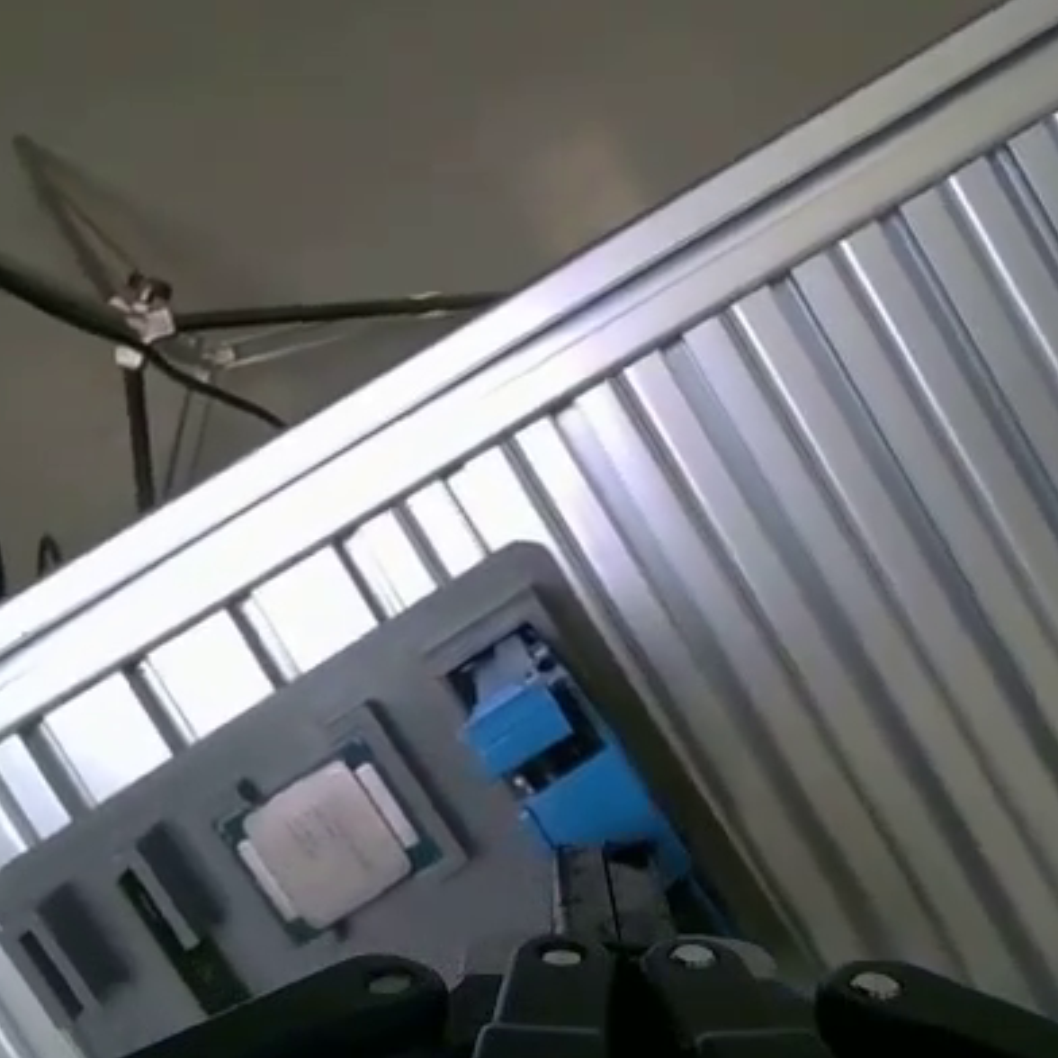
Moving sideways at a steady speed, the small square silver chip near (333, 840) would exit the picture quickest by heading which way, left or right?
1: left 2: right
1
Would the claim 'the caddy sits to the left of the small square silver chip near (333, 840) from the camera's view' be accurate?
1: no 2: yes
1
Suppose a depth-based mist overlay is applied to the picture. Which of the caddy or the small square silver chip near (333, 840) would be hidden less by the mist?
1: the small square silver chip 2: the caddy
2
